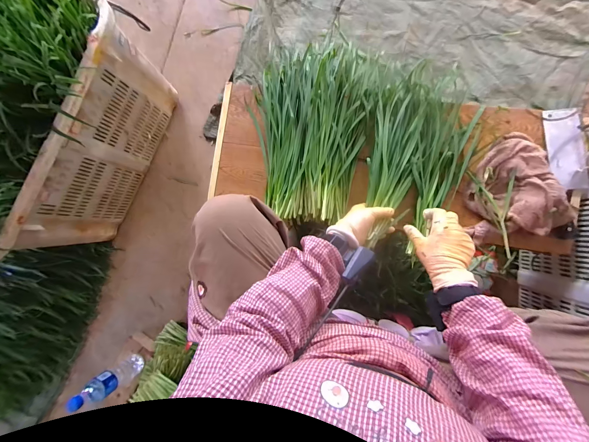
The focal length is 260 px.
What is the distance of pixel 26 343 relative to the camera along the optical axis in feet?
2.936

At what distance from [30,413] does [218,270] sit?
1.274 m

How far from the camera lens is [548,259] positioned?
2.117 ft

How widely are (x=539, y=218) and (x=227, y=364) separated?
2.056 ft

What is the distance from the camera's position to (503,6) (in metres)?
0.816

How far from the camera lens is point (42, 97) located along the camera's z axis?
53.2 cm

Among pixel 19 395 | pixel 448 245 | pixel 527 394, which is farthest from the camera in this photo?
pixel 19 395

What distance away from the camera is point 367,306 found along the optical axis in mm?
711

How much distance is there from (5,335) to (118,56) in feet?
3.103

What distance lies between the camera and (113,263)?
923mm

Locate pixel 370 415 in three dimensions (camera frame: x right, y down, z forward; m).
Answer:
(0.073, 0.187, 0.253)

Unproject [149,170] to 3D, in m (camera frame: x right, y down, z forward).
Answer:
(-0.502, -0.177, 0.915)

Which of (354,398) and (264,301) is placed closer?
(354,398)

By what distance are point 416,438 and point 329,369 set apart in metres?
0.099

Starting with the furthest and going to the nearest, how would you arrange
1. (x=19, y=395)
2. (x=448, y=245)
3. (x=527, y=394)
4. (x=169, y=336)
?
(x=19, y=395) → (x=169, y=336) → (x=448, y=245) → (x=527, y=394)

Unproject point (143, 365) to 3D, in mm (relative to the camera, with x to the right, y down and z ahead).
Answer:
(-494, 472, 864)

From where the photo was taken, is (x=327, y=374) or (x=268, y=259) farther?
(x=268, y=259)

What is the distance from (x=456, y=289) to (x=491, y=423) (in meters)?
0.165

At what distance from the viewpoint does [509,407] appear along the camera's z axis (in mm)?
303

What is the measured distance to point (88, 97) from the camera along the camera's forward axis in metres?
0.610

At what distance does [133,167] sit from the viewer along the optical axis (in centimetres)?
84.6

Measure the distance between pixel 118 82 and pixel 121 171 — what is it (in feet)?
0.836
